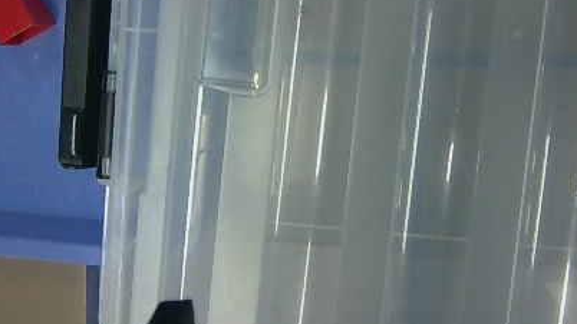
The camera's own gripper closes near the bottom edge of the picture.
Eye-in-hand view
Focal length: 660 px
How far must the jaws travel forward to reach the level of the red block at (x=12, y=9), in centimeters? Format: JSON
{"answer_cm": 30.6}
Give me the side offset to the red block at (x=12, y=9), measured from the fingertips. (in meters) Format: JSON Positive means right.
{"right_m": -0.240}
